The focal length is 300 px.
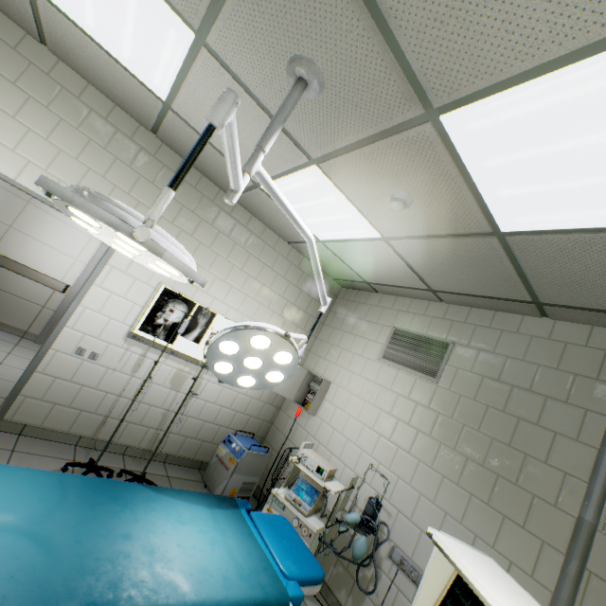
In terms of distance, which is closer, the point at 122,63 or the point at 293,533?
the point at 293,533

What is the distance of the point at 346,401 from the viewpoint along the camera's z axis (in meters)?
3.91

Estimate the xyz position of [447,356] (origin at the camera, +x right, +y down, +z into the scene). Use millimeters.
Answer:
(1549, 574, 3250)

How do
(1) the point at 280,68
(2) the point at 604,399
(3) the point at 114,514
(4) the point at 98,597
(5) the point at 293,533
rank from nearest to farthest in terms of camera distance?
(4) the point at 98,597 < (3) the point at 114,514 < (1) the point at 280,68 < (5) the point at 293,533 < (2) the point at 604,399

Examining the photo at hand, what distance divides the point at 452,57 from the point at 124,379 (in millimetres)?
3910

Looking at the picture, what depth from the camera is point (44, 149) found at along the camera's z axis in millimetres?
2797

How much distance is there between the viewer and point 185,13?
1.67 metres

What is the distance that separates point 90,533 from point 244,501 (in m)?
1.06

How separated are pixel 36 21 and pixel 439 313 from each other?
459 centimetres

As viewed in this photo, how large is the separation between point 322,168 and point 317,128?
1.25ft

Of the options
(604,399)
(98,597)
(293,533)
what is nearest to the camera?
(98,597)

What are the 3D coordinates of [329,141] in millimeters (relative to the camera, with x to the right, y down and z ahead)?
(175, -1087, 2041)

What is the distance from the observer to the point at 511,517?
231 centimetres

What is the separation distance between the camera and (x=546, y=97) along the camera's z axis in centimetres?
121

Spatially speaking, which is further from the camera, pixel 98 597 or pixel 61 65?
pixel 61 65

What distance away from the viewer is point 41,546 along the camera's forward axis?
3.63 feet

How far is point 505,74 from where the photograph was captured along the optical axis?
121 cm

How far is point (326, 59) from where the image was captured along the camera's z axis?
1.52 m

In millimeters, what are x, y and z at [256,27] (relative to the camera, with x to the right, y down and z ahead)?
(-239, -1402, 1545)

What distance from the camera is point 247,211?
156 inches

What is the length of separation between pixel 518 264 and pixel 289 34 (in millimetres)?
2133

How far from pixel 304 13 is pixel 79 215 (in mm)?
1320

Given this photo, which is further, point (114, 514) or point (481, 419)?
point (481, 419)
